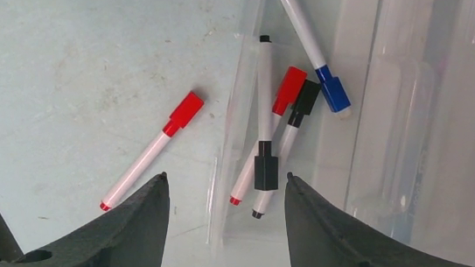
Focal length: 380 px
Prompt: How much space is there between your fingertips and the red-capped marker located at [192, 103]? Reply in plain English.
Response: approx 12.2 centimeters

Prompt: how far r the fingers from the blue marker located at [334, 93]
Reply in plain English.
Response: Estimated at 14.2 centimeters.

